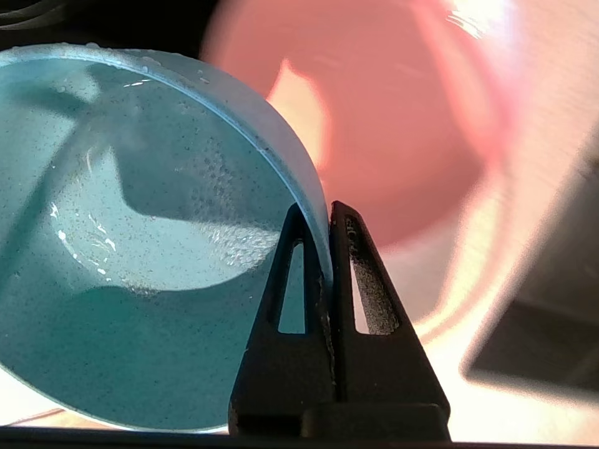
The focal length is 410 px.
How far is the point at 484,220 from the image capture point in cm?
31.9

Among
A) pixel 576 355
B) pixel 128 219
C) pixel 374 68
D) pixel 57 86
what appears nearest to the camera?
pixel 57 86

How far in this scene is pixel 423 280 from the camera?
32.2cm

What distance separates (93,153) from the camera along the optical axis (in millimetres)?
166

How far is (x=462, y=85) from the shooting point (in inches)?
10.80

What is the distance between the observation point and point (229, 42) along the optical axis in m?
0.22

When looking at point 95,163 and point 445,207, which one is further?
point 445,207

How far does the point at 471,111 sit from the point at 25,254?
27.1 cm

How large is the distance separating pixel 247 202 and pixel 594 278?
2.290ft

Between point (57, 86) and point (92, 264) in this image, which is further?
point (92, 264)

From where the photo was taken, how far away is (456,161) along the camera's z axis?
0.29 metres

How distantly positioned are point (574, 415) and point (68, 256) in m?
0.49

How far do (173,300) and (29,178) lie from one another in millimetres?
81

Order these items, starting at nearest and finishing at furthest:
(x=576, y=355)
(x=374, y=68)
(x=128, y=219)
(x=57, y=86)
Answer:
(x=57, y=86)
(x=128, y=219)
(x=374, y=68)
(x=576, y=355)

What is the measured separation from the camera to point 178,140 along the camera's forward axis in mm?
162

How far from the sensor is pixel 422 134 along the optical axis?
28.1 cm

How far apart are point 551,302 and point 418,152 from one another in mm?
524

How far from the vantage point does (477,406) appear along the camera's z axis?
1.265 feet

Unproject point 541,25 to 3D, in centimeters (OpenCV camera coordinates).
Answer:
(16.1, -13.3, 28.2)

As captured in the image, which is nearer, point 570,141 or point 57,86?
point 57,86

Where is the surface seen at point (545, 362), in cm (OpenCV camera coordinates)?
(29.1, 16.4, 49.4)

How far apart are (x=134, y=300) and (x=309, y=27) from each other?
17.9 centimetres

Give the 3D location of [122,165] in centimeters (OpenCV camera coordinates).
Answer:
(-7.5, -2.5, 16.9)
